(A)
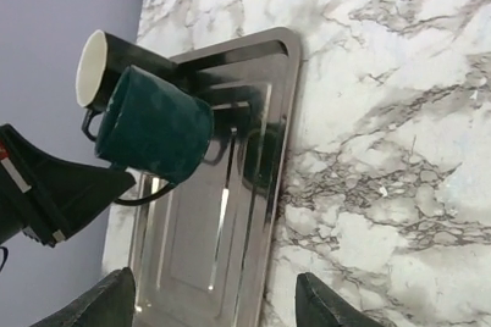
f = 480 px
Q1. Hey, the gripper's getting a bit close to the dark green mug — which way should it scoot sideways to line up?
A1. left

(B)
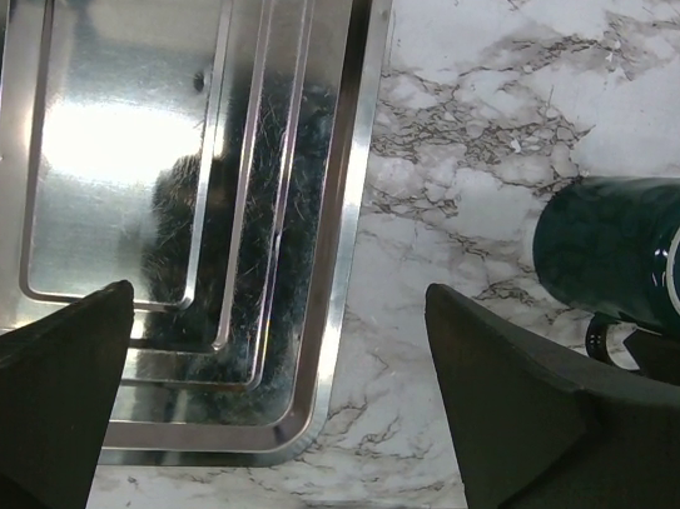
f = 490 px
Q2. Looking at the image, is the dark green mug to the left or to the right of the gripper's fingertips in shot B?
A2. right

